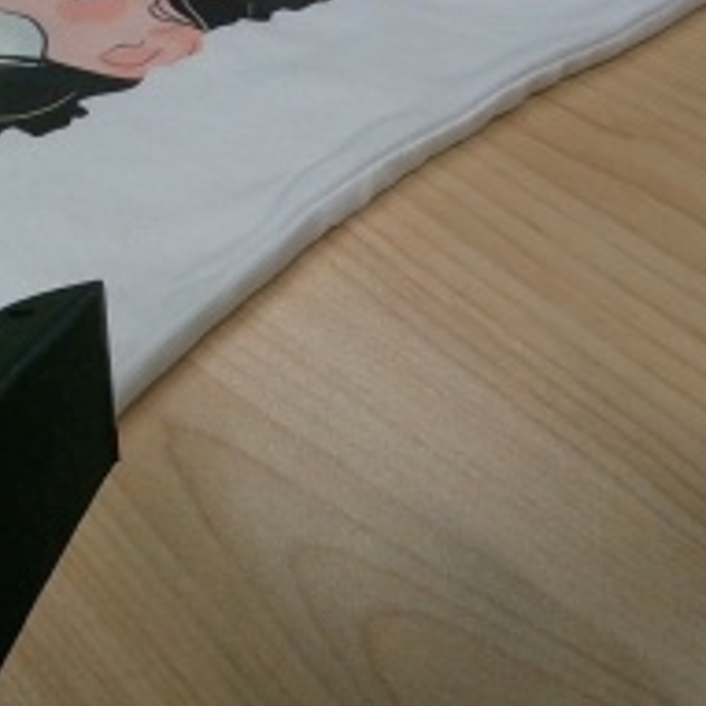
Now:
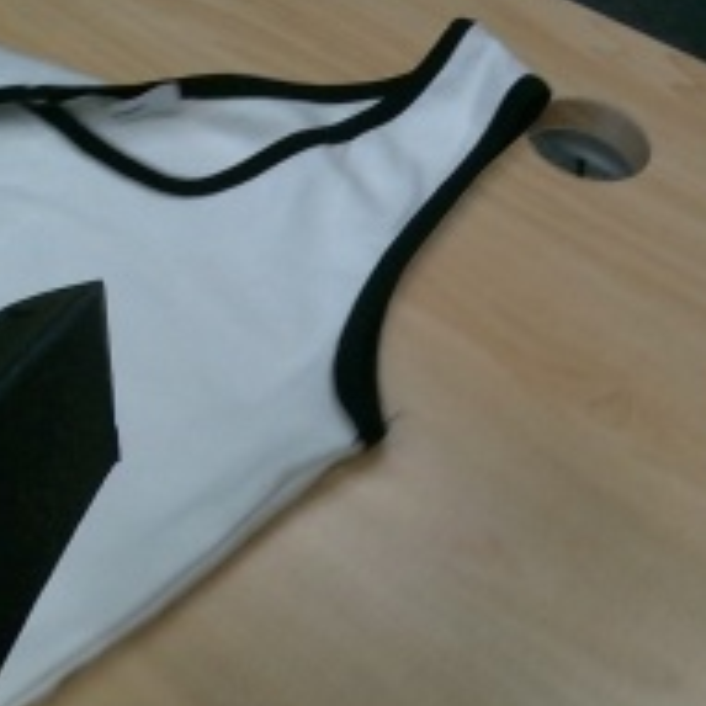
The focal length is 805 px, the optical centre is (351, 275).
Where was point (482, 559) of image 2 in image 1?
out of view
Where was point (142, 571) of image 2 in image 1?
[601, 22]
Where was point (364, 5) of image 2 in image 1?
out of view
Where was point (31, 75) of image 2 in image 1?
out of view
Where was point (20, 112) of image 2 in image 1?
out of view
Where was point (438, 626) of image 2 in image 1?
out of view
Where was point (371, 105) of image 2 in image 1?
out of view
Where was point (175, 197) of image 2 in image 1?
out of view
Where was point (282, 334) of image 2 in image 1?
out of view
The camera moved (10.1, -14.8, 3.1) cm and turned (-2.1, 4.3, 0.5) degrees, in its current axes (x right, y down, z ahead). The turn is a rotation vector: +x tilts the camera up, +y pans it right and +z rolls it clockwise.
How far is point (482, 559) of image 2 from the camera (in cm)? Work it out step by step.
Same point in image 1: out of view, so can't triangulate
Depth by eye ≈ 20.5 cm
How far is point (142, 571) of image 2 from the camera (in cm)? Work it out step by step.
Same point in image 1: (601, 22)
Lens distortion: small
With the camera's turn undone = (601, 22) rotated by (2.1, -4.3, -0.5) degrees = (536, -7)
Disparity in y = -7 − 571 = -578 px
Pixels from centre = -7 − 275 = -282 px
Depth = (focal length × move down − pixels from centre × move ahead) ÷ disparity = (805 × (-14.8) − (-282) × 3.1) ÷ (-578) = (-11914 − (-874.2)) ÷ (-578) = -11039.8 ÷ (-578) = 19.1 cm
